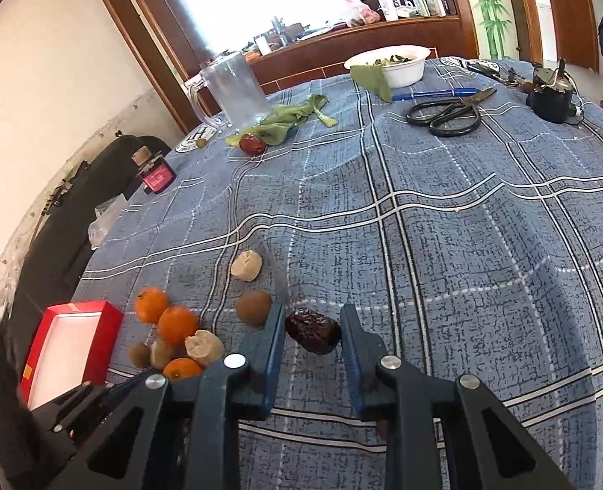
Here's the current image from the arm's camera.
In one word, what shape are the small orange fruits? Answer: Round
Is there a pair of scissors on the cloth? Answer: Yes, there is a pair of scissors on the cloth.
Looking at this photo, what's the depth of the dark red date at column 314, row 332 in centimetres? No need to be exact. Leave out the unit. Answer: 11
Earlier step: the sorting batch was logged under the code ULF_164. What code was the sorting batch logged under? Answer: ULF_164
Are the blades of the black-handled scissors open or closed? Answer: Closed
